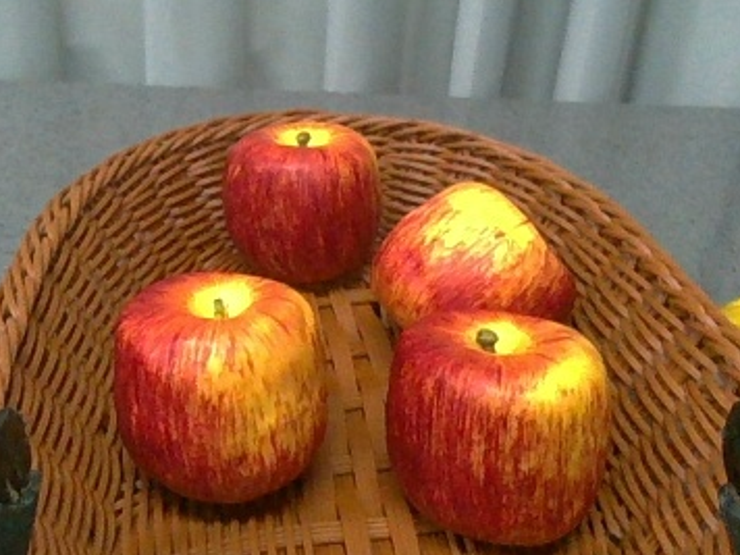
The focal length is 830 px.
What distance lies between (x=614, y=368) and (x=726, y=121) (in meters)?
0.42

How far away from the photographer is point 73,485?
24.6 centimetres

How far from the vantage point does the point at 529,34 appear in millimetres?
671

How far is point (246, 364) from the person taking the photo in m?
0.23

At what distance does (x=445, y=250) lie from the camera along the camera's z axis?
0.30 metres

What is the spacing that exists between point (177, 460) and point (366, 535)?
0.07 m

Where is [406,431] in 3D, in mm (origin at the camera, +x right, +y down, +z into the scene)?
(10, 45, 248)

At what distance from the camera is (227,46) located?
644 mm

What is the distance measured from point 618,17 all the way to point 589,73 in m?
0.05

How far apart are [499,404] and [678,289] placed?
10.4cm

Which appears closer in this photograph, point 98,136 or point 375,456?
point 375,456

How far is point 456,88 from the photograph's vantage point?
67.2 cm

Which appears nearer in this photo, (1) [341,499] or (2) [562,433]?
(2) [562,433]

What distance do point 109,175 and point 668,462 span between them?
0.24 metres

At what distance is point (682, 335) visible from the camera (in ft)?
0.95

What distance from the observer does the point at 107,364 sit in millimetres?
305

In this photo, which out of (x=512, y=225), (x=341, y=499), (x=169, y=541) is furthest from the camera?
(x=512, y=225)

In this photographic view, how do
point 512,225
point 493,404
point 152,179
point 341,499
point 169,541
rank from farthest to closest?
point 152,179 → point 512,225 → point 341,499 → point 169,541 → point 493,404

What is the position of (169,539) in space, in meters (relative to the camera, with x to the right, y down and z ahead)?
(-0.062, 0.081, 0.255)

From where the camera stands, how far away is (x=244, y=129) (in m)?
0.40

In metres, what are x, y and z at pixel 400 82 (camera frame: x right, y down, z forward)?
(0.024, -0.161, 0.684)

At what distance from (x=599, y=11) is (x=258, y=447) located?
51.3 centimetres
